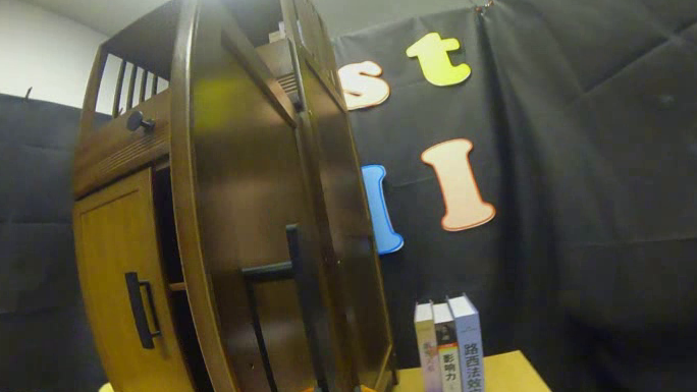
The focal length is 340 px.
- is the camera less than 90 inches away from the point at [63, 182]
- yes
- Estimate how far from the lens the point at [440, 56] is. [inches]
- 40.0 inches
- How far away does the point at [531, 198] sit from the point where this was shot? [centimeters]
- 79.9 centimeters
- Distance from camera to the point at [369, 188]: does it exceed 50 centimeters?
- yes
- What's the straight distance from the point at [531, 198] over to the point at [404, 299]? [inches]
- 19.6 inches
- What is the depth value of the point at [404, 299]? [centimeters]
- 90.4 centimeters
